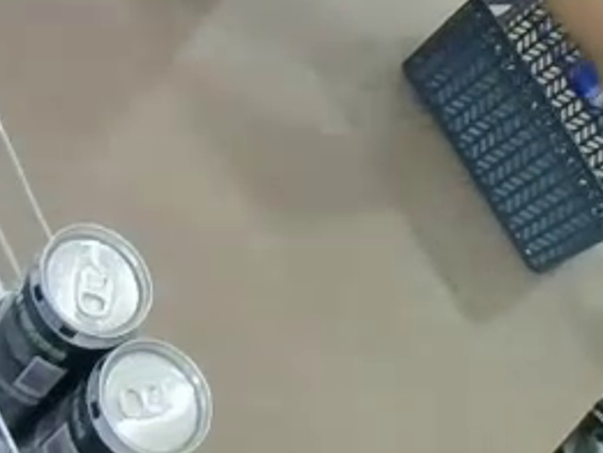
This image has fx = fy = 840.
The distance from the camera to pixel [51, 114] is 58.8 cm.
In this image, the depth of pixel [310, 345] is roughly 62.9 cm.
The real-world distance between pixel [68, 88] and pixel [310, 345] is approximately 26.5 cm.
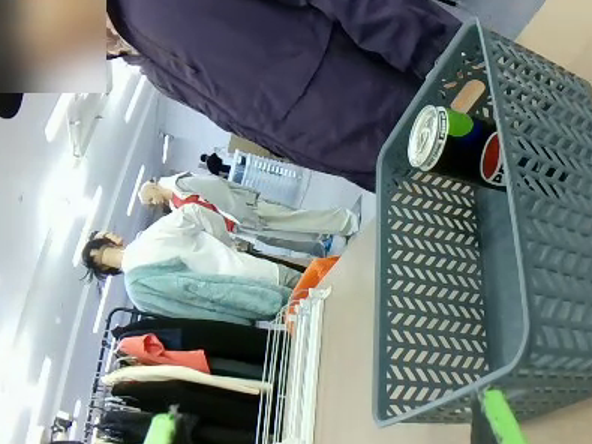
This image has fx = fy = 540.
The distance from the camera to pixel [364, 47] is 70.1 cm.
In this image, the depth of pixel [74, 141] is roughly 383.6 cm.
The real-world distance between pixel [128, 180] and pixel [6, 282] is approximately 165.3 cm.
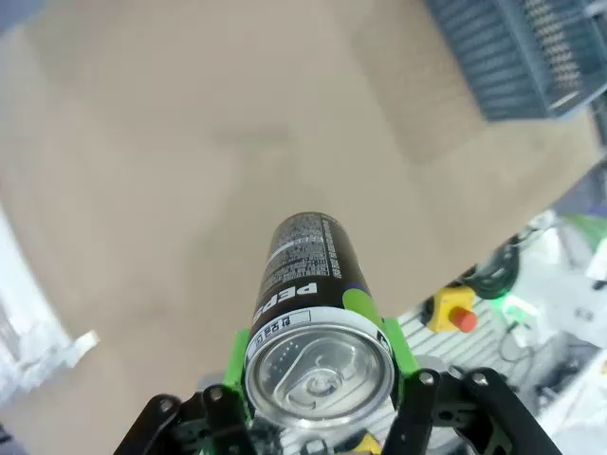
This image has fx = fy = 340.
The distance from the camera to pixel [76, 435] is 36.7 cm.
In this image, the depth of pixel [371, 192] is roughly 39.8 cm.
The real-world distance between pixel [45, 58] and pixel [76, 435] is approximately 51.7 cm.
